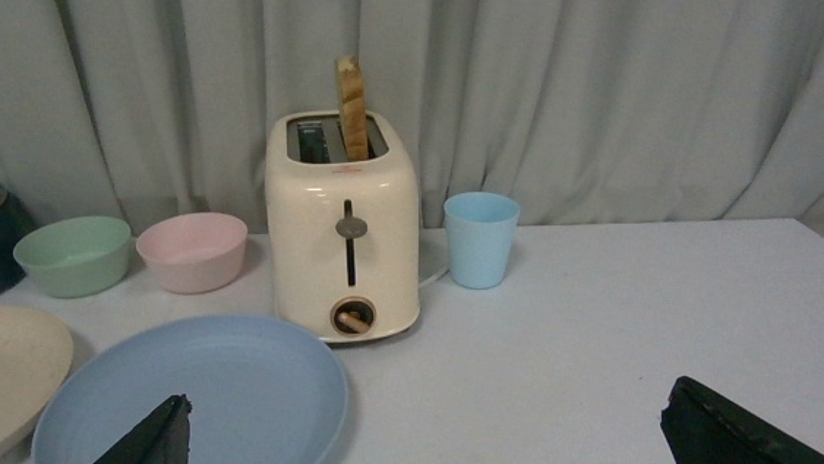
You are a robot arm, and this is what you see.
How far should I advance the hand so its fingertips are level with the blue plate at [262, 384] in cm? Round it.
30
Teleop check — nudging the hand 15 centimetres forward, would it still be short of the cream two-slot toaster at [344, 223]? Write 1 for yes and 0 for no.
1
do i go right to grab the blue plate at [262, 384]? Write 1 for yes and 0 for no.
0
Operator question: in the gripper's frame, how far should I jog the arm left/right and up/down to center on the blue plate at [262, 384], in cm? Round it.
9 left, 26 down
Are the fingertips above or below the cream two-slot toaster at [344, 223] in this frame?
below
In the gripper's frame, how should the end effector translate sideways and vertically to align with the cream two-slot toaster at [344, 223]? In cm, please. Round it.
2 left, 13 down
